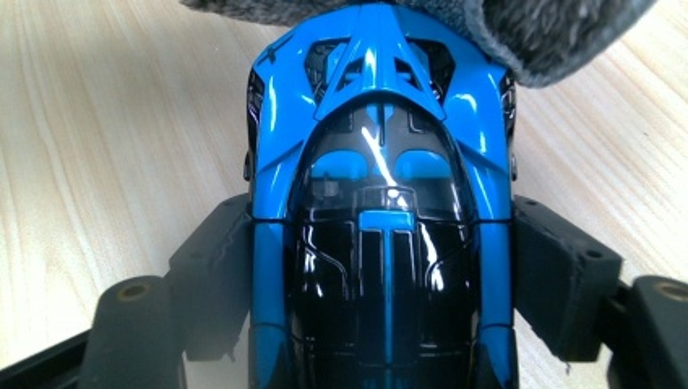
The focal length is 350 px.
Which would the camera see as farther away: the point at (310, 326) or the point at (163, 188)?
The point at (163, 188).

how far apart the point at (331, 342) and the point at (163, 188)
12.6 centimeters.

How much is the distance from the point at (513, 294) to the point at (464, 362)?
1.8 centimeters.

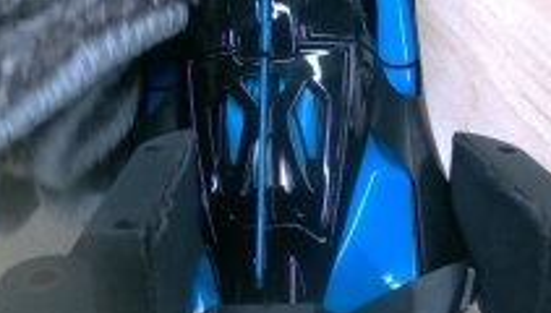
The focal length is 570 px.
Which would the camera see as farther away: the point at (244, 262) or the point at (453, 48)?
The point at (453, 48).

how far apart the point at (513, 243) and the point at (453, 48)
8.4 centimeters.

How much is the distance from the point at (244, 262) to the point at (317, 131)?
2.4 centimeters.

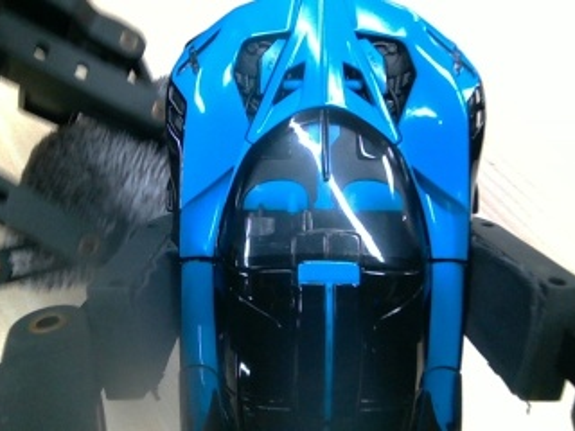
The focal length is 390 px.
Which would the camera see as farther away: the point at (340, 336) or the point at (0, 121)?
The point at (0, 121).

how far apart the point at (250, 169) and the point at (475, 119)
4.5 centimeters.

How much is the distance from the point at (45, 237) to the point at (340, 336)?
7.3 centimeters.

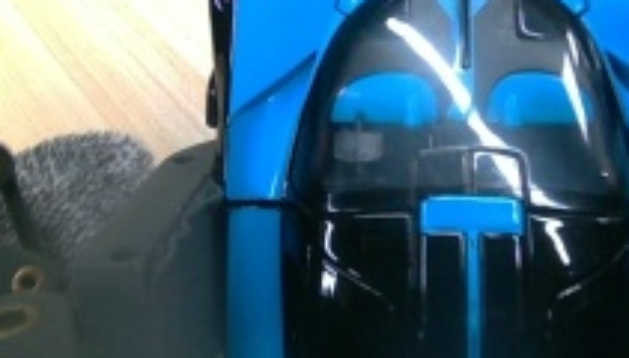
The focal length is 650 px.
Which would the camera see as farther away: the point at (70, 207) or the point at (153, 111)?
The point at (153, 111).

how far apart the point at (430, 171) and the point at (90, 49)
16.6 centimeters.

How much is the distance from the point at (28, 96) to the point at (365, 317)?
16.9 centimeters.

